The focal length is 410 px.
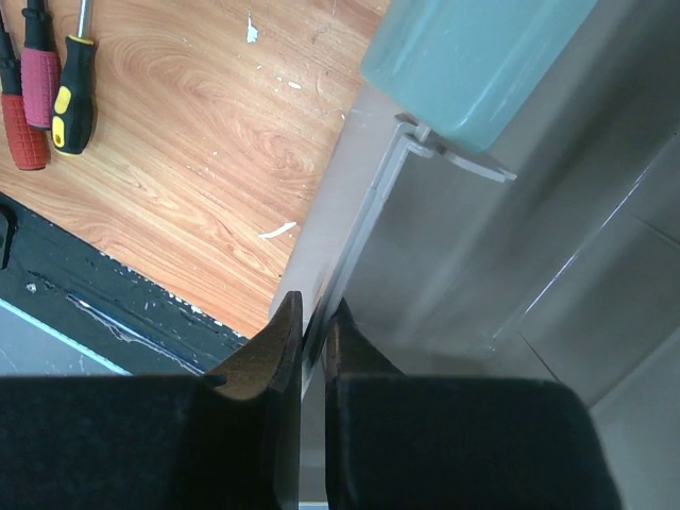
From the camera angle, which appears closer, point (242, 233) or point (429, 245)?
point (429, 245)

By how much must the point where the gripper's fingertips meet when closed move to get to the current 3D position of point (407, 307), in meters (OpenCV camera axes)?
(0.056, 0.019, 0.140)

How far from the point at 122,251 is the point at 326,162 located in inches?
8.07

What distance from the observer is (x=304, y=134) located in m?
0.29

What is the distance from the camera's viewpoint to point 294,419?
0.09m

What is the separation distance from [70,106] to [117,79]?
0.04 metres

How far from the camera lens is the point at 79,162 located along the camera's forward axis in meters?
0.33

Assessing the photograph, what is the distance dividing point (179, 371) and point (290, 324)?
340 mm

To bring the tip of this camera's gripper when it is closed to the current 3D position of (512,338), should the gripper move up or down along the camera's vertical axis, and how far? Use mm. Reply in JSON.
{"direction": "down", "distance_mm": 44}

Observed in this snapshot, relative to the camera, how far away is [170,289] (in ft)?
1.21

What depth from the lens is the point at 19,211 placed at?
36.8cm

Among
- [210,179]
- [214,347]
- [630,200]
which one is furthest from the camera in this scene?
[214,347]

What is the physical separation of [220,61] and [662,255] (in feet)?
0.98

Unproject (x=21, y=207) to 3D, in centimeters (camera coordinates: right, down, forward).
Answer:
(-28.2, -4.0, 36.5)

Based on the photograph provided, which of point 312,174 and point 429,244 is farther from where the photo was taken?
point 312,174

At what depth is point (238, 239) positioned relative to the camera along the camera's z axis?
0.33 meters

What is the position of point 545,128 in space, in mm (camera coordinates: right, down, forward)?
(121, -72, 238)

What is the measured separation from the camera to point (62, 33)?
0.29m

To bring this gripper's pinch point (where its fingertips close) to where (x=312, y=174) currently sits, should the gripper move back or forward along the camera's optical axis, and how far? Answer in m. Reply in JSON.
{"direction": "forward", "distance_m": 0.148}

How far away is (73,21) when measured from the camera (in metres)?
0.29

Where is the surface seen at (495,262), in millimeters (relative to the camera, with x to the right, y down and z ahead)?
(106, 7, 276)

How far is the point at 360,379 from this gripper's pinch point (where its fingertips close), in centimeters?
11.5

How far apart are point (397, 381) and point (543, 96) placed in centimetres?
24.4

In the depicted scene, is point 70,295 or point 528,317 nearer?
point 528,317

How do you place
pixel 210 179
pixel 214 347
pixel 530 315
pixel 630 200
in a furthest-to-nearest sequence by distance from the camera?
pixel 214 347
pixel 210 179
pixel 530 315
pixel 630 200

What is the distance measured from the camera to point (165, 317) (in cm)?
38.3

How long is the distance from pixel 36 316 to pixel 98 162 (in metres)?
0.20
